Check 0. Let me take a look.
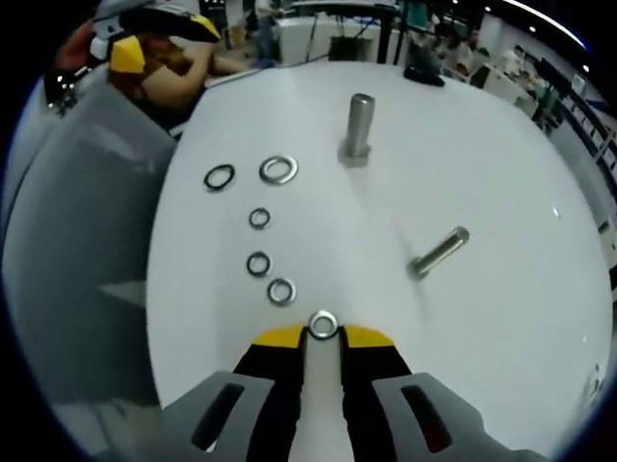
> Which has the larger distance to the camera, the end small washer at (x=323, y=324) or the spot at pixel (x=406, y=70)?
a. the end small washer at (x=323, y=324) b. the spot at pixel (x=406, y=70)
b. the spot at pixel (x=406, y=70)
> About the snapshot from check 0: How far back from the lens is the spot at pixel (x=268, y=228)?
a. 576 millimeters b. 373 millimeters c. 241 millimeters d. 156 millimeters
d. 156 millimeters
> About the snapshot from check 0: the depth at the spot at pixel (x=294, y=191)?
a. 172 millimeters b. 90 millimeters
a. 172 millimeters
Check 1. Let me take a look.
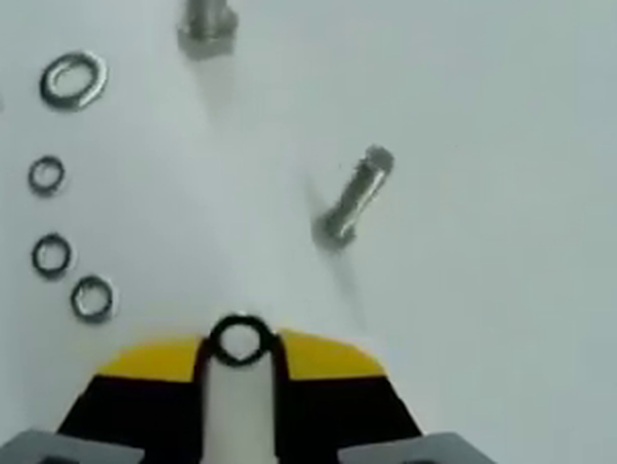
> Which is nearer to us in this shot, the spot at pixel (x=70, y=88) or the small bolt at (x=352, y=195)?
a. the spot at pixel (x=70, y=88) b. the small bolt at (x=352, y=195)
b. the small bolt at (x=352, y=195)
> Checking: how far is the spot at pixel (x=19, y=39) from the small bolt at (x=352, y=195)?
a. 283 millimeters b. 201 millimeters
b. 201 millimeters
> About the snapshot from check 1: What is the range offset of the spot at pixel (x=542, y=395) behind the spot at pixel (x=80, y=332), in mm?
23 millimeters
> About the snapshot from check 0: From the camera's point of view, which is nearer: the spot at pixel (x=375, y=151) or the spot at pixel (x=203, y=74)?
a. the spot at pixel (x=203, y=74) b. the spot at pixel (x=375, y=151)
b. the spot at pixel (x=375, y=151)
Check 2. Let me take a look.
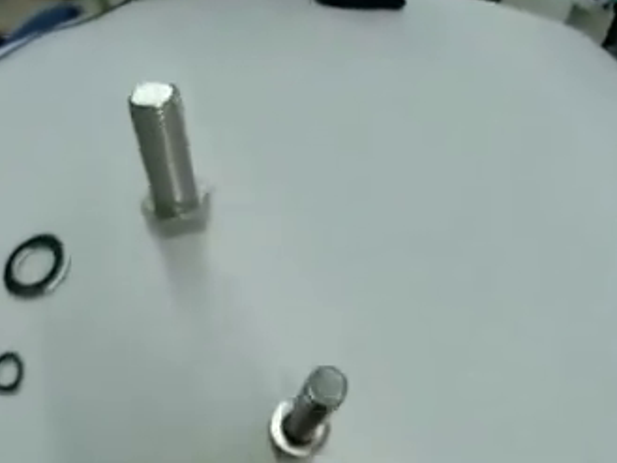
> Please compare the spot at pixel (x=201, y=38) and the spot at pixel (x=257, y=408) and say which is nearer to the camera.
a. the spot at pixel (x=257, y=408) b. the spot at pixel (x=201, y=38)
a. the spot at pixel (x=257, y=408)
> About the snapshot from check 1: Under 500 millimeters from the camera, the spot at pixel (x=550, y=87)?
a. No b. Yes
b. Yes
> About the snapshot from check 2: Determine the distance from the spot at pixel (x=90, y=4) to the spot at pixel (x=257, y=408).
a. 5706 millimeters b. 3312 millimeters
b. 3312 millimeters
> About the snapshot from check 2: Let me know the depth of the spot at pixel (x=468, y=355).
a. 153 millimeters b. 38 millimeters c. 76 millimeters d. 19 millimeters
a. 153 millimeters
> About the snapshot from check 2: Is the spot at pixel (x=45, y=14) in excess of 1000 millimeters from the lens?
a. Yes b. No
b. No
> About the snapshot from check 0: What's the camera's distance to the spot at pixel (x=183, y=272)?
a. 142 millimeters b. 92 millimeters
a. 142 millimeters
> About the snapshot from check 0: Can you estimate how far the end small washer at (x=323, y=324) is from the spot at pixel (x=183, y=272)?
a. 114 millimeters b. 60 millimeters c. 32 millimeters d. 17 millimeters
a. 114 millimeters
